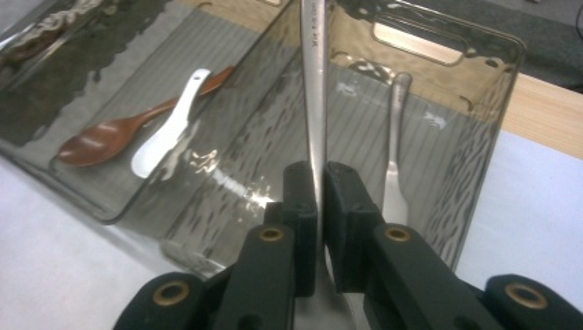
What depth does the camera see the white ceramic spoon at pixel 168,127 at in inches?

11.0

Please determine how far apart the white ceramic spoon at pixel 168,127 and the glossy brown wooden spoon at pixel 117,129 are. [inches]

1.8

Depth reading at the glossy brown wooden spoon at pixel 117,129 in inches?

10.8

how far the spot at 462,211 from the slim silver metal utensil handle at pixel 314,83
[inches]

5.8

